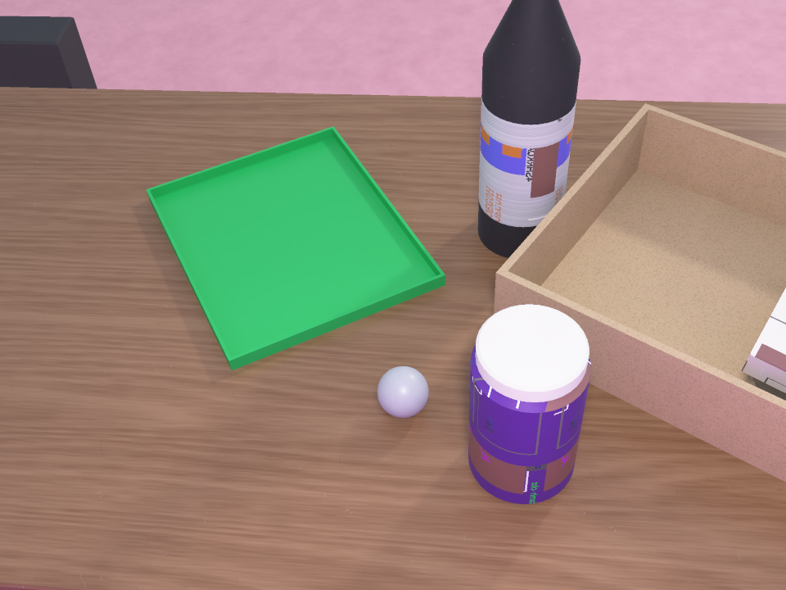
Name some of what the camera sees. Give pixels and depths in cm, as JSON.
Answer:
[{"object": "tray", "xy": [291, 245], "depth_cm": 86.6}, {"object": "jar", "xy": [526, 402], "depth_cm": 59.0}]

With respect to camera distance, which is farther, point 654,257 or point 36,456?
point 654,257

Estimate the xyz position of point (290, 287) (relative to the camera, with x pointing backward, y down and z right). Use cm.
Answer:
(-83.1, -0.7, -9.1)

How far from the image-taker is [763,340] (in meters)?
0.656

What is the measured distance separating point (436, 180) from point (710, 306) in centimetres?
28.7

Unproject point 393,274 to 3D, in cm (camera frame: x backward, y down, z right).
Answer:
(-83.5, -1.8, 0.0)

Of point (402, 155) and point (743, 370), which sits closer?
point (743, 370)

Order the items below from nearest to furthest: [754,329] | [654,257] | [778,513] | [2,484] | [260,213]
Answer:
[778,513], [2,484], [754,329], [654,257], [260,213]

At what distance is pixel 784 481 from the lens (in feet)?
2.235

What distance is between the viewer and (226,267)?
2.792 feet

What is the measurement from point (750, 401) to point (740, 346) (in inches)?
4.80

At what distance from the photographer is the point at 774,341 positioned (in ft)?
2.148

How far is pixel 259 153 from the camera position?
944 mm

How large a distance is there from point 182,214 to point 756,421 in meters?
0.544

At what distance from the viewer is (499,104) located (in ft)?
2.405

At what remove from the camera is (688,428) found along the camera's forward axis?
71.0cm

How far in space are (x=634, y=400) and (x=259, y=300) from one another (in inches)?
12.92

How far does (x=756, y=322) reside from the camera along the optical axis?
779mm
